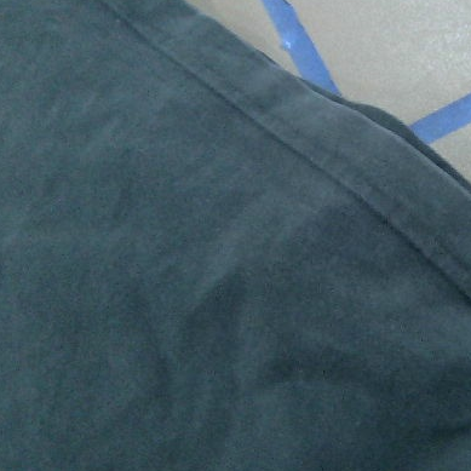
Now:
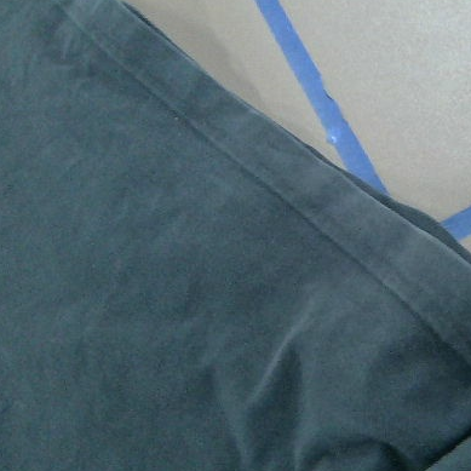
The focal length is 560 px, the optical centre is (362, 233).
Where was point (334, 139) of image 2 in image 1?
[289, 45]
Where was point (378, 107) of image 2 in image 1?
[337, 11]
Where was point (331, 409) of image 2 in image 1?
[268, 323]
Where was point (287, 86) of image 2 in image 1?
out of view
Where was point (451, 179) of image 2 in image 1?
[412, 85]
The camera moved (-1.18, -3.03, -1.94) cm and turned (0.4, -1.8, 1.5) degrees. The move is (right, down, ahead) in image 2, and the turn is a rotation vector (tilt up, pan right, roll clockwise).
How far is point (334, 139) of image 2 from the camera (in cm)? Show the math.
Match in image 1: (289, 45)
Lens distortion: small
With the camera's turn undone = (289, 45) rotated by (-0.4, 1.8, -1.5) degrees = (302, 52)
Shift in y = 52 - 139 = -87 px
Pixels from centre = 52 - 233 = -181 px
Depth = (focal length * move down - pixels from centre * move ahead) / shift = (560 * (-3.03) - (-181) * (-1.94)) / (-87) = (-1696.8 - 351.14) / (-87) = -2047.94 / (-87) = 23.5 cm
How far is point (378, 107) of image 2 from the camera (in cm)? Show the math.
Match in image 1: (337, 11)
Lens distortion: small
With the camera's turn undone = (337, 11) rotated by (-0.4, 1.8, -1.5) degrees = (349, 16)
Shift in y = 16 - 107 = -91 px
Pixels from centre = 16 - 233 = -217 px
Depth = (focal length * move down - pixels from centre * move ahead) / shift = (560 * (-3.03) - (-217) * (-1.94)) / (-91) = (-1696.8 - 420.98) / (-91) = -2117.78 / (-91) = 23.3 cm
